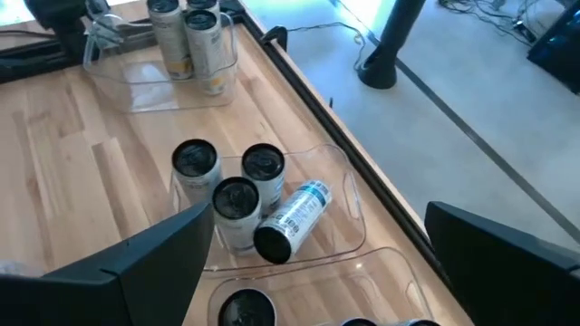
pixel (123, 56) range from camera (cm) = 64.3
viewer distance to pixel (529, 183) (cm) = 163.9
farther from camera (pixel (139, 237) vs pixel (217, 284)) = pixel (217, 284)
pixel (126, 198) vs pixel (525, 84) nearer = pixel (126, 198)
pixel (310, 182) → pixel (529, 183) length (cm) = 174.7
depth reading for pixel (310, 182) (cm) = 47.4
